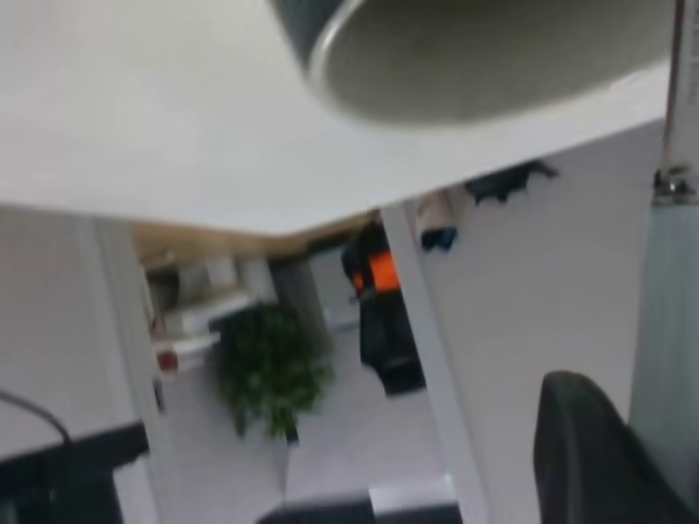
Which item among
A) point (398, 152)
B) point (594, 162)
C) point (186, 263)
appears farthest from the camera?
point (186, 263)

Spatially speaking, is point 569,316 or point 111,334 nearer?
point 569,316

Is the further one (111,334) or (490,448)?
(111,334)

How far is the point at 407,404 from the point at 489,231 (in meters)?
5.69

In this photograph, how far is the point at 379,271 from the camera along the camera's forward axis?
3.83 m

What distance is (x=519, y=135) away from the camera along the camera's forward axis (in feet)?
1.69

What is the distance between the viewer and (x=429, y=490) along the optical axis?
716.4 centimetres

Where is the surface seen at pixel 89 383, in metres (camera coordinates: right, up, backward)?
(-0.787, -0.335, -1.982)

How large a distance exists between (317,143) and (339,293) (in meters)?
6.68

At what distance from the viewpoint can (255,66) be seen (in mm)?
287

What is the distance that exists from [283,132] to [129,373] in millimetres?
1875

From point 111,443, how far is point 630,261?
3.928 ft

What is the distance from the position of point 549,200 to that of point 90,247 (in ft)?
4.45

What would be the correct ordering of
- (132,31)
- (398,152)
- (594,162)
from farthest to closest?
1. (594,162)
2. (398,152)
3. (132,31)

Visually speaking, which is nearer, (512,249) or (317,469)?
(512,249)

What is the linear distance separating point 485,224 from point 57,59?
4.450ft

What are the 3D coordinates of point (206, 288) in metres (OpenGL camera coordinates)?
(-1.528, -0.191, -6.827)

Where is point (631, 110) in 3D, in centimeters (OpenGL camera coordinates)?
(21.3, 12.4, -52.3)

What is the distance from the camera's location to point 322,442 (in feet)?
24.98

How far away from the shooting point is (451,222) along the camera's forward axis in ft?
4.97

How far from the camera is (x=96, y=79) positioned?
267 millimetres

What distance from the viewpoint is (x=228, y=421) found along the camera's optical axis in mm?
7282

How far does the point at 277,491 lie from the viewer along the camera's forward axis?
7.86m
